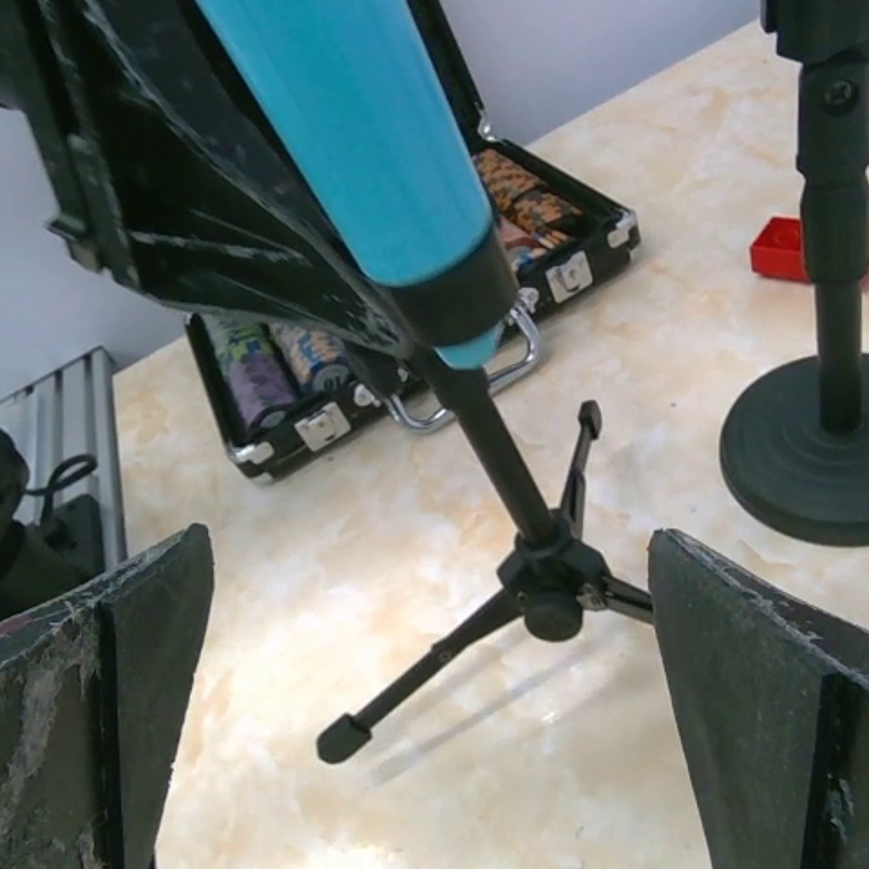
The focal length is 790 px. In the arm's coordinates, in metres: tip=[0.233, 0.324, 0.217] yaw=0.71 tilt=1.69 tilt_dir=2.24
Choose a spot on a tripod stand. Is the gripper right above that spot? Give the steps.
Tripod stand: at (534, 544)
Going straight down, the gripper lands: below the picture
Offset right in the picture ≈ -0.001 m
Offset up in the picture ≈ 0.092 m
Picture right, in the arm's axes = (cos(yaw), sin(yaw)) = (cos(0.71), sin(0.71)) = (0.758, 0.652)
Picture up, in the arm's axes = (-sin(yaw), cos(yaw)) = (-0.652, 0.758)
Move = offset right * picture right + offset up * picture up = -0.001 * (0.758, 0.652) + 0.092 * (-0.652, 0.758) = (-0.061, 0.069) m
Goal = tip + move = (0.233, 0.324) + (-0.061, 0.069) = (0.172, 0.393) m
Length of the move = sqrt((-0.061)^2 + 0.069^2) = 0.092 m
Lined up (within 0.02 m)? 0.092 >= 0.02, so no
